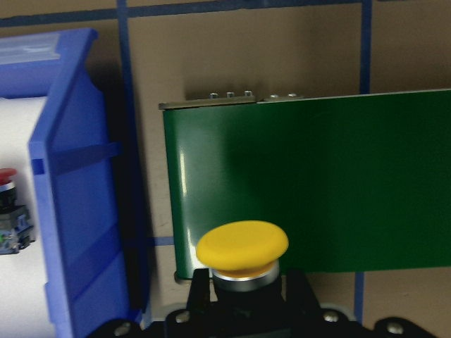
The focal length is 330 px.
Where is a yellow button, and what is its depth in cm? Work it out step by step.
Location: (244, 244)
Endpoints: (197, 249), (287, 241)
Span in the image = √((287 - 197)² + (249 - 241)²) = 90 px
Real span ≈ 4.1 cm
Distance = focal length · real span / span in the image = 330 · 4.1 / 90 = 15.0 cm
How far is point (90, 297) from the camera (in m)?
0.28
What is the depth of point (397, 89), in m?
0.33
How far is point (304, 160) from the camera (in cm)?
27.3
